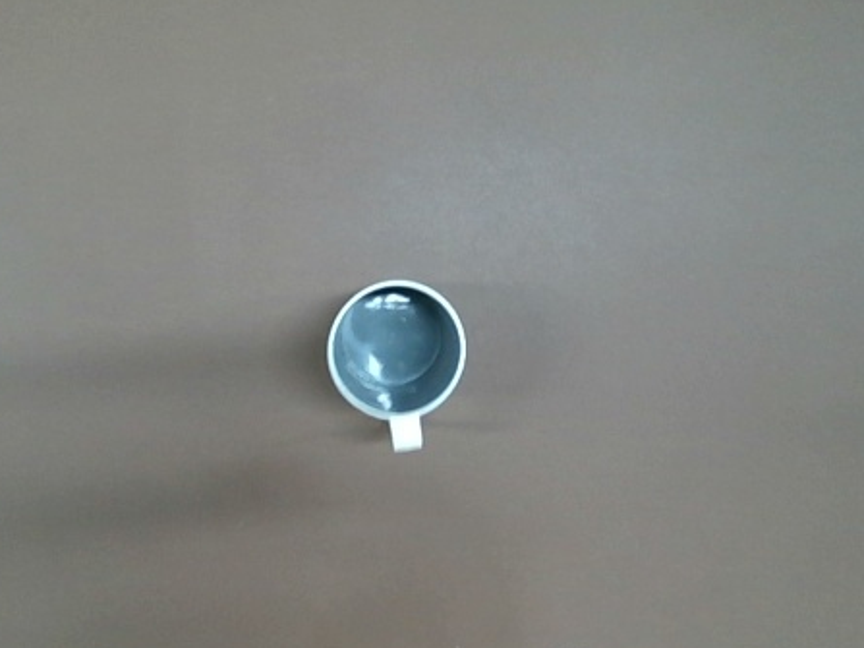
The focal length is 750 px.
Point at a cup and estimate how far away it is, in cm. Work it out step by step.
Pixel: (397, 347)
Opposite edges: (353, 403), (453, 309)
Span in pixels = √((453 − 353)² + (403 − 309)²) = 137 px
True span ≈ 9.1 cm
Depth = focal length × true span ÷ span in pixels = 750 × 9.1 ÷ 137 = 49.8 cm
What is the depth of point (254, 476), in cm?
56.4
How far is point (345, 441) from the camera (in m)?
0.56
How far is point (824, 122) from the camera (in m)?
0.52
